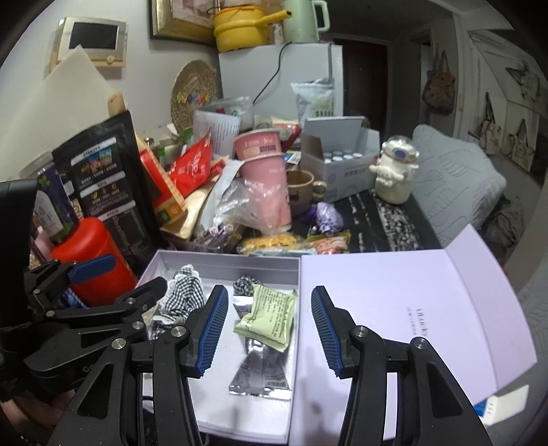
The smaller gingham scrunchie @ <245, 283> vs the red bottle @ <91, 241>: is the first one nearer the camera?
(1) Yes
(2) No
2
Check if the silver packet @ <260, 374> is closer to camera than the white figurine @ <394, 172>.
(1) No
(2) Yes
2
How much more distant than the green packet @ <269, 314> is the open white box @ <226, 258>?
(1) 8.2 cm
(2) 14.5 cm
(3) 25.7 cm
1
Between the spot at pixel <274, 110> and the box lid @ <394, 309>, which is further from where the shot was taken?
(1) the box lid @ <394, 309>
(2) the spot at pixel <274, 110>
2
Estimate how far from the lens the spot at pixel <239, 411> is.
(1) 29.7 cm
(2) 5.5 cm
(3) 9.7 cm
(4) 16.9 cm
4
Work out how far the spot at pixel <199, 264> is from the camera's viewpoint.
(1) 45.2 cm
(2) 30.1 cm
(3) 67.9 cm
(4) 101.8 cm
2
